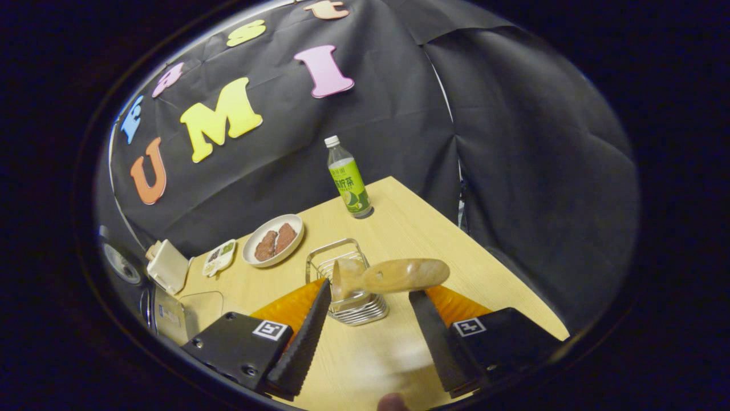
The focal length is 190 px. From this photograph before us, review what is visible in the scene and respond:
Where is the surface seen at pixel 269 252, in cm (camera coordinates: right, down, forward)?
(-24.8, 12.5, 41.7)

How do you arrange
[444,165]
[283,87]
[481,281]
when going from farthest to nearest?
1. [444,165]
2. [283,87]
3. [481,281]

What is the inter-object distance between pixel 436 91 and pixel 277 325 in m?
0.87

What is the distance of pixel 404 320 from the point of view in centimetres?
19.7

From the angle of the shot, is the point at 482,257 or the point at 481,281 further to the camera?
the point at 482,257

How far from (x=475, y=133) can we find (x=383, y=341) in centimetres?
79.1

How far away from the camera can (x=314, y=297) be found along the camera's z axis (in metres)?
0.11

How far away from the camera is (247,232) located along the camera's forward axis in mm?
689

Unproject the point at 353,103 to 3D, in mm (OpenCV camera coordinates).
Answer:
(-43, -445, 578)

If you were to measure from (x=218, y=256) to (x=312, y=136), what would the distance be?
0.60 m

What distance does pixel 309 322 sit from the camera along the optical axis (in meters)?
0.08

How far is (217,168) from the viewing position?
539mm

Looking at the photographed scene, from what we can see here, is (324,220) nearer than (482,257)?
No

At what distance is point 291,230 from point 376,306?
1.186ft

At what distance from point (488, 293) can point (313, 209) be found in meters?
0.53

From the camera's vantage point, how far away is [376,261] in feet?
1.02

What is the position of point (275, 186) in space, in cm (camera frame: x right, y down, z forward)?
(-35.2, -10.2, 65.6)

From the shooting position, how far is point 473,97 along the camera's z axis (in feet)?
1.55

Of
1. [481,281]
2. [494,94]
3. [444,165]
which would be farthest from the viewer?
[444,165]

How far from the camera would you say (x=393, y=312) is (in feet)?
0.70

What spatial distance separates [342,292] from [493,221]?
2.812ft

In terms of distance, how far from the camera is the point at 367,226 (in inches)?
16.08

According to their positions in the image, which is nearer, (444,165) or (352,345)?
(352,345)
